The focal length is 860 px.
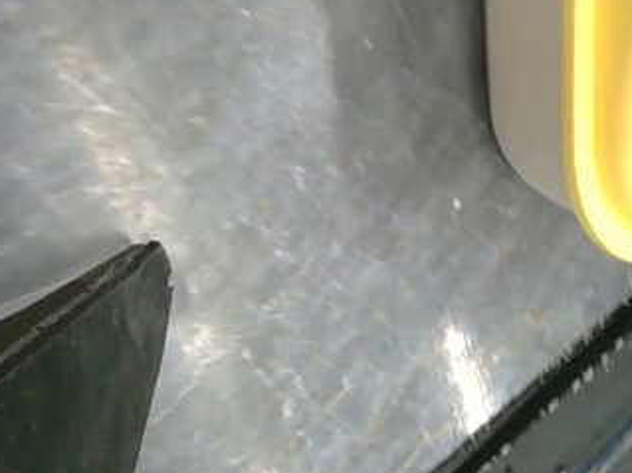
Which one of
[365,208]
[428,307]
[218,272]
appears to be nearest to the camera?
[218,272]

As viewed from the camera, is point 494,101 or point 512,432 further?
point 512,432

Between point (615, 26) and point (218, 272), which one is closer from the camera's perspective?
point (615, 26)

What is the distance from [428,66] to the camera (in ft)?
1.309

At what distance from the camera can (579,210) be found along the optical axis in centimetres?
35.8

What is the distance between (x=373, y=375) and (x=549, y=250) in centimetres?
13.1

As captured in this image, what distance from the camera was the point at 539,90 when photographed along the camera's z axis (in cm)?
36.9

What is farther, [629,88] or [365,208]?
[365,208]

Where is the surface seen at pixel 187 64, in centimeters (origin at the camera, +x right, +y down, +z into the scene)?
(-4.9, -6.7, 33.3)

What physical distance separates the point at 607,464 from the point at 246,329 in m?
0.285

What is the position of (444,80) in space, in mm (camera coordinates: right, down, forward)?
(63, -76, 407)

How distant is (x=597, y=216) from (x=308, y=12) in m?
0.151

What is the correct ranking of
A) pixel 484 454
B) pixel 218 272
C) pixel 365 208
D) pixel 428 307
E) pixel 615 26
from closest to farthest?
pixel 615 26 → pixel 218 272 → pixel 365 208 → pixel 428 307 → pixel 484 454

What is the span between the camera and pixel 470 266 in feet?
1.443

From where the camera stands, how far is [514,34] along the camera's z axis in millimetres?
380

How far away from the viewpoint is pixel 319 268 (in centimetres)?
38.7

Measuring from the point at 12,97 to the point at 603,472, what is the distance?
1.350 feet

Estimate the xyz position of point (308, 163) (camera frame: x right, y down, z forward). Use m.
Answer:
(-0.003, -0.032, 0.372)

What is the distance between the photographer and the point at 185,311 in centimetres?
35.4

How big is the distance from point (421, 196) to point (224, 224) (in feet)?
0.344

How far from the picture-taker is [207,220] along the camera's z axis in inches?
13.82

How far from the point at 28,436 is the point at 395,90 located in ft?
1.022

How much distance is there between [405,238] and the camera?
1.351ft
